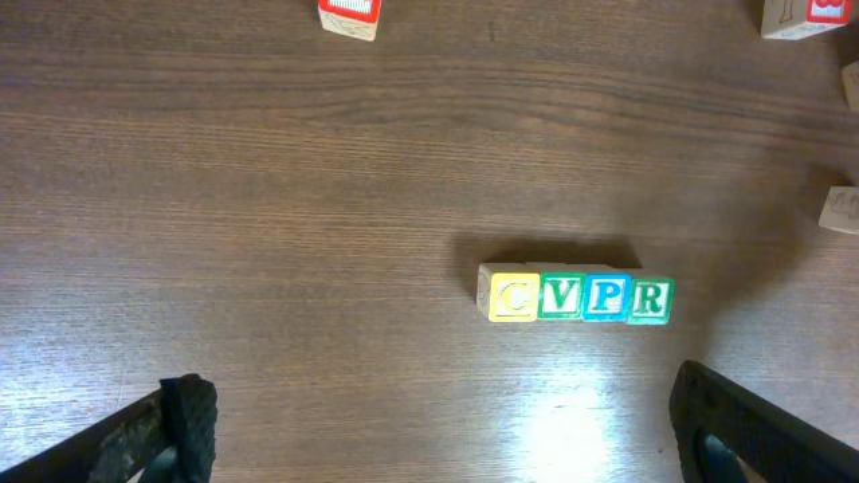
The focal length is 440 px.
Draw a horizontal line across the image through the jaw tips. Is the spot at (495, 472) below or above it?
below
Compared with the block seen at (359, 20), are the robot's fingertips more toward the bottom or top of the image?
bottom
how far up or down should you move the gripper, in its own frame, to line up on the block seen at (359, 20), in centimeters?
7.7 centimeters up
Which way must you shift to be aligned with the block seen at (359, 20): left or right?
left
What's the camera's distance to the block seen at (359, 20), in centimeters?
22.7 centimeters
